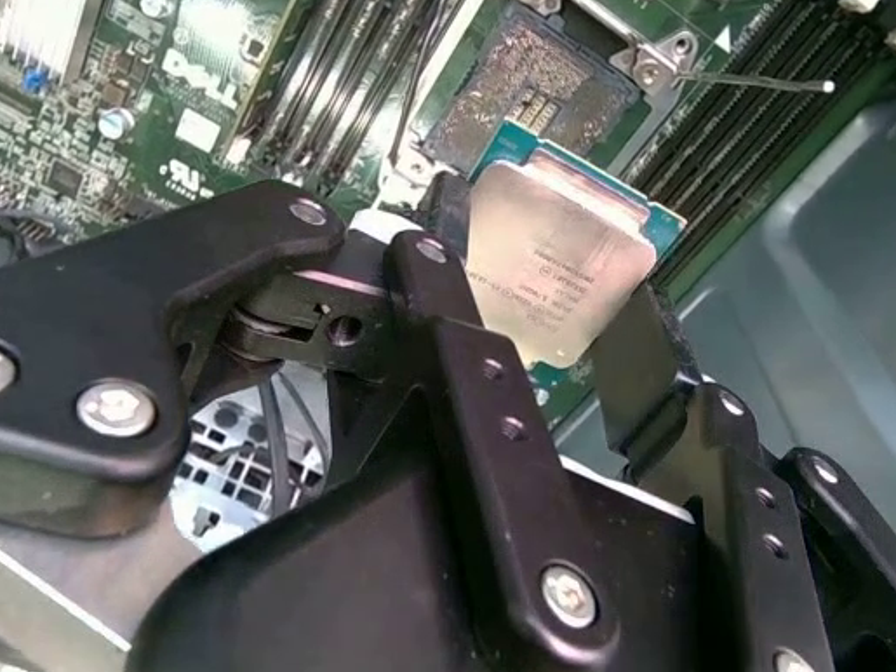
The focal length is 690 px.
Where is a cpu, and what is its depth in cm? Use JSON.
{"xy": [555, 274], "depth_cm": 15.0}
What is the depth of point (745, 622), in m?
0.071
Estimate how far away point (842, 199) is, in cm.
22.4
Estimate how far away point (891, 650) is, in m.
0.090
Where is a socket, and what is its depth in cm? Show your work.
Location: (529, 79)
Opposite edges: (466, 75), (609, 162)
Size in the image = √((609 - 466)² + (162 - 75)²) = 167 px
Actual size ≈ 5.7 cm
Depth = focal length × actual size / size in the image = 690 × 5.7 / 167 = 23.6 cm
